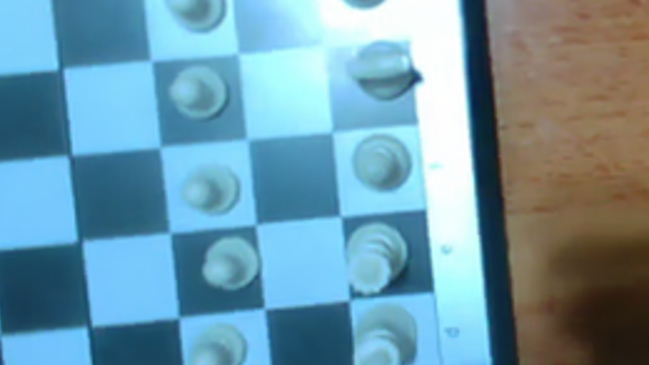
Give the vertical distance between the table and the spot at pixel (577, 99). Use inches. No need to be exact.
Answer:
Its height is 0 in.
